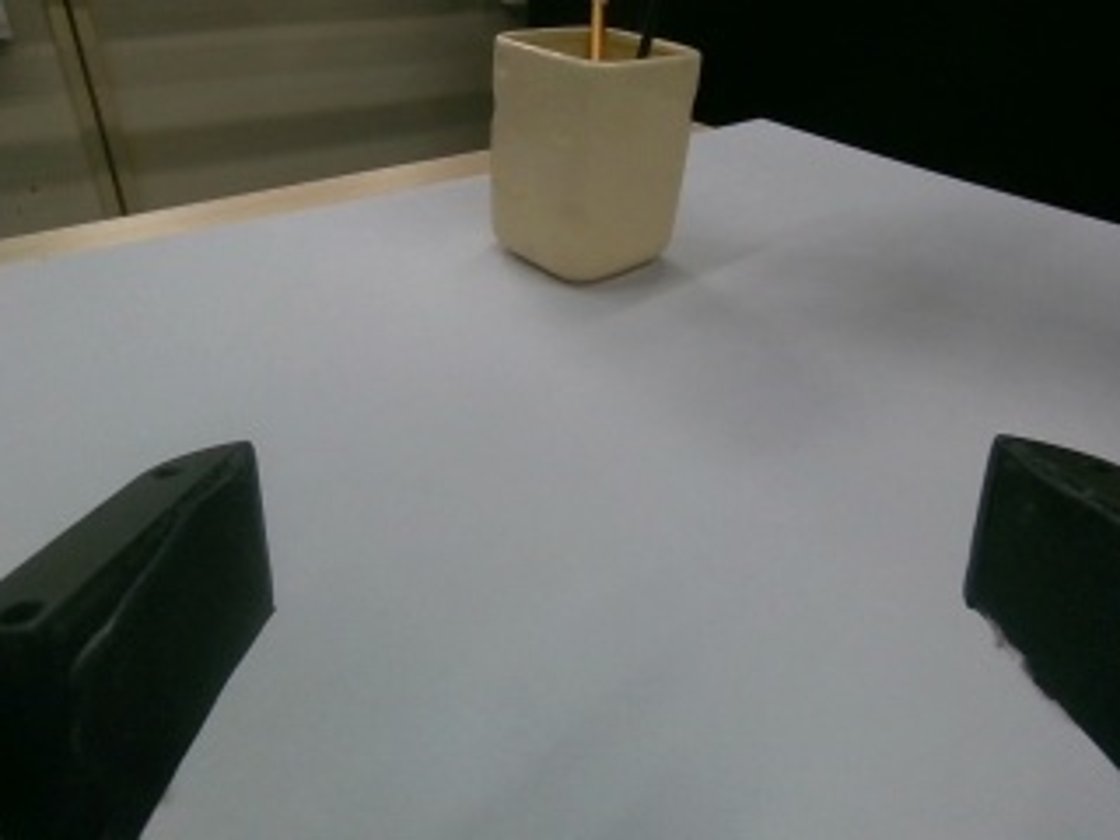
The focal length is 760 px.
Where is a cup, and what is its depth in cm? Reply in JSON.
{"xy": [596, 148], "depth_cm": 35.4}
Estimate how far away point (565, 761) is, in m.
0.186
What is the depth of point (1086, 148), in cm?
80.0
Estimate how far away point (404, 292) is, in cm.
38.4
